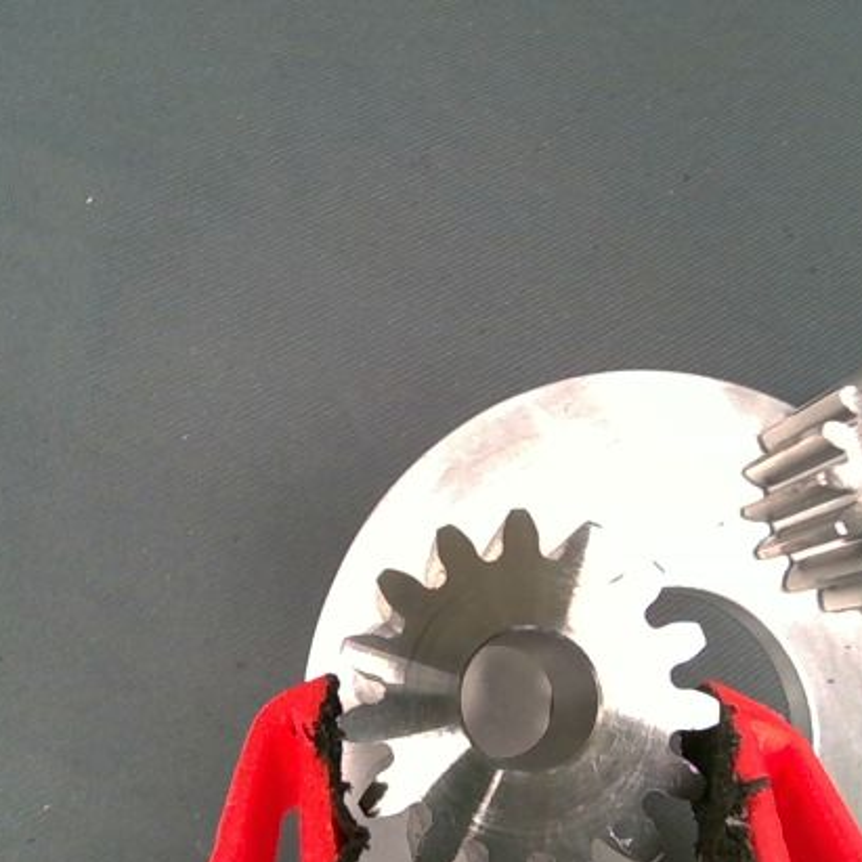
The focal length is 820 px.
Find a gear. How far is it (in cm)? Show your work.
Pixel: (569, 609)
Edges: (349, 740), (668, 680)
Apparent span = √((668 − 349)² + (740 − 680)²) = 325 px
True span ≈ 3.5 cm
Distance from the camera = focal length × true span ÷ apparent span = 820 × 3.5 ÷ 325 = 8.8 cm
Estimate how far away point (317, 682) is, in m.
0.089
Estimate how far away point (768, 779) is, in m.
0.079
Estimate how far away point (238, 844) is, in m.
0.071
